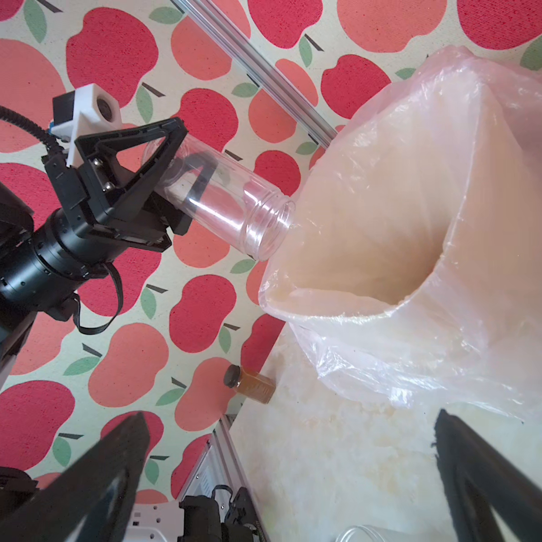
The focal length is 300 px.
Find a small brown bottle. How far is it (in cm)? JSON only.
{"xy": [251, 385], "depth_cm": 64.7}
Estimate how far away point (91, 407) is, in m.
0.664
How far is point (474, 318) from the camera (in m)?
0.167
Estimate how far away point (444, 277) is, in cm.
16.2
